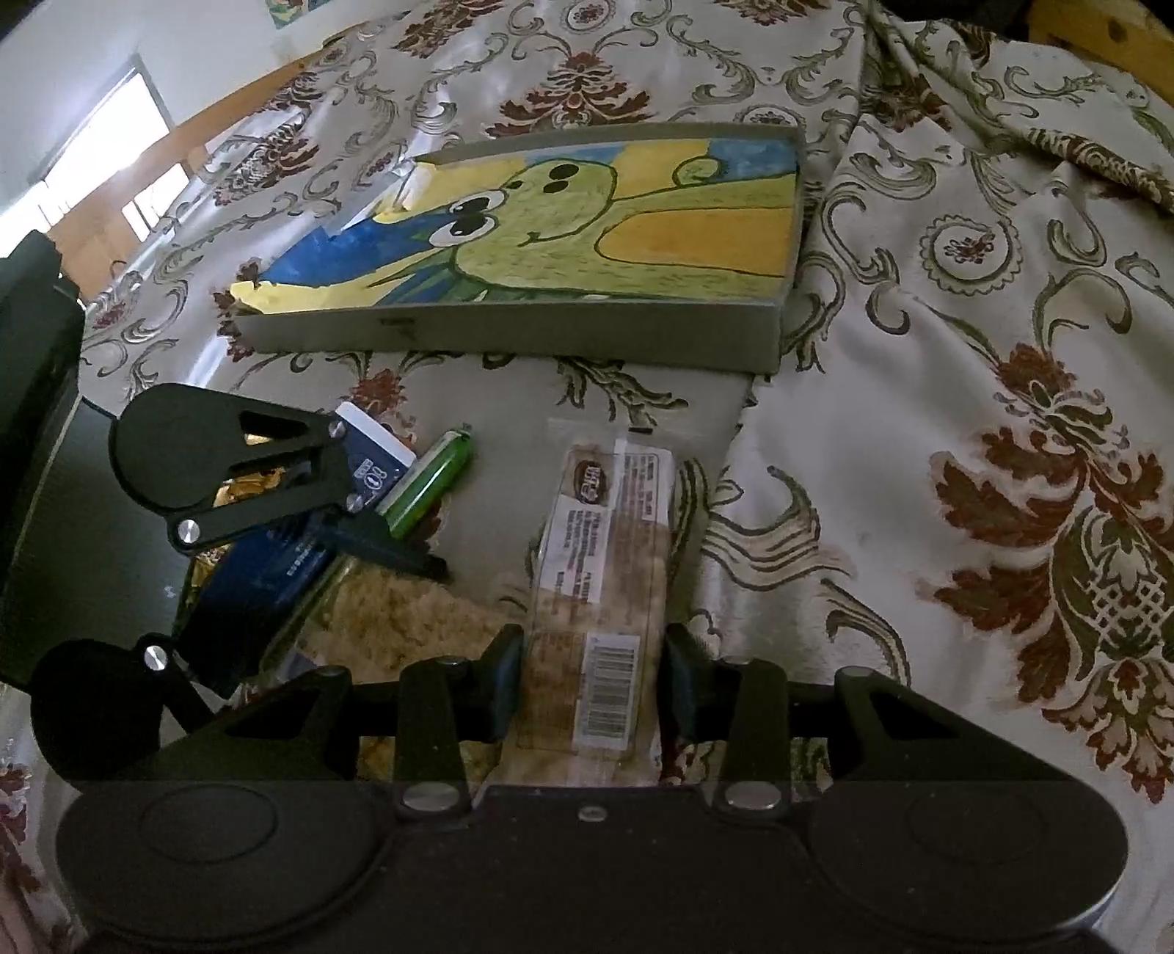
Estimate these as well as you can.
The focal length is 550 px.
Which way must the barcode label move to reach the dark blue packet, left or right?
Left.
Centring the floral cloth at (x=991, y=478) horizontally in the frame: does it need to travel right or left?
Left.
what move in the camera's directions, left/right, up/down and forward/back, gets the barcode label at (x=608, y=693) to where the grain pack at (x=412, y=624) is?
Left 2.6 inches / up 0.1 inches / forward 2.3 inches.
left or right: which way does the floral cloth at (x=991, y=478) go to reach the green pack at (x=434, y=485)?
Left.
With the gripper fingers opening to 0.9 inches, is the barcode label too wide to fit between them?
No.
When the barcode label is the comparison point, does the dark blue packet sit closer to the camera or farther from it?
Farther.
